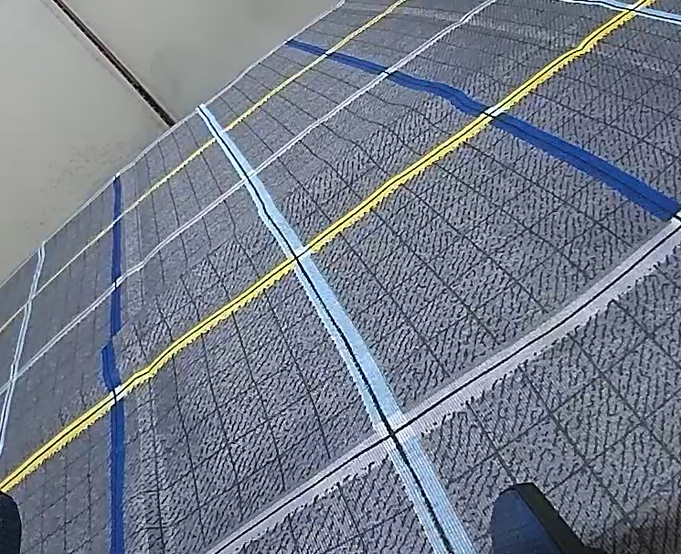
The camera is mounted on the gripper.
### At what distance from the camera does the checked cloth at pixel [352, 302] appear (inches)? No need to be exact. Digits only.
8

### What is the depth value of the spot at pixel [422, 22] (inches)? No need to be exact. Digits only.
14

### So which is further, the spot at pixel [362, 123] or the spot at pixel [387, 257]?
spot at pixel [362, 123]

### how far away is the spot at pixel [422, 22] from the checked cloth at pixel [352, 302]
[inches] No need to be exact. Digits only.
10

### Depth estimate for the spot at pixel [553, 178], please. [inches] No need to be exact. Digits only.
7

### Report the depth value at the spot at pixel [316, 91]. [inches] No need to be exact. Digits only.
14

